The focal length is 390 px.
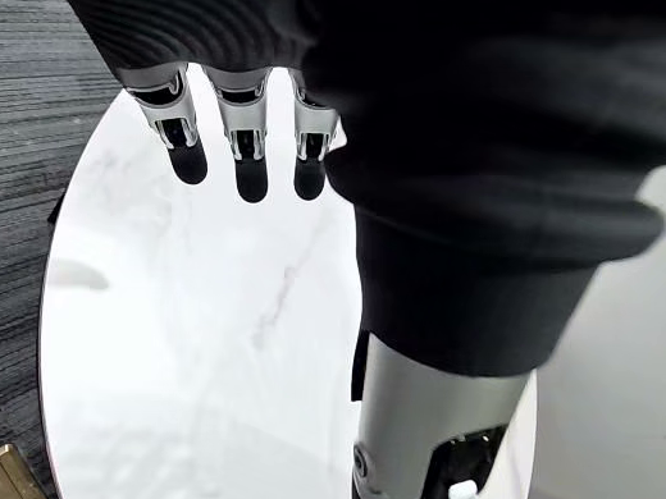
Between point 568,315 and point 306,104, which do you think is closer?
point 568,315

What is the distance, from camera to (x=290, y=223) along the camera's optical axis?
0.379 metres

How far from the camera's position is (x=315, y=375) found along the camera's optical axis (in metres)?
0.366

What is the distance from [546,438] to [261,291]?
55.5 centimetres

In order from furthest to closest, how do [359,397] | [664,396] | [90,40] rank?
[90,40]
[664,396]
[359,397]

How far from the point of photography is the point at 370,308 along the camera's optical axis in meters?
0.069

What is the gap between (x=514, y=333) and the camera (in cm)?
5.8

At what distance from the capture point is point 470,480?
0.071 metres

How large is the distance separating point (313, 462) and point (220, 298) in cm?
16.6

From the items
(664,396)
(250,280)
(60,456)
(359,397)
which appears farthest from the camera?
(664,396)

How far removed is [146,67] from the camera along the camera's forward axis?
10.0 cm

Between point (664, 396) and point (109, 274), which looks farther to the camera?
point (664, 396)

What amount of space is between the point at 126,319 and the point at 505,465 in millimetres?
498

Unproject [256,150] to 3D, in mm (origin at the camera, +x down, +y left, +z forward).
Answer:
(-46, 36, 180)

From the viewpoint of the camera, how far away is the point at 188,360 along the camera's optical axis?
0.281 meters

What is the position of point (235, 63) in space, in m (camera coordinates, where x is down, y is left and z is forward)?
(-0.041, 0.022, 0.086)

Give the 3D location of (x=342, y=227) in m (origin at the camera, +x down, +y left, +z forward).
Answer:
(-0.025, -0.010, 0.427)

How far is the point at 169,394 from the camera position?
0.875 ft

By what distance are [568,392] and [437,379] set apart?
67.4 cm

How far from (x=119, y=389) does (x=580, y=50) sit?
0.926 ft

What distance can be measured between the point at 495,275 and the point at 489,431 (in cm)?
3.1

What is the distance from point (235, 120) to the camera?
161mm

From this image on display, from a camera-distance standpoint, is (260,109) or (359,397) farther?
(260,109)
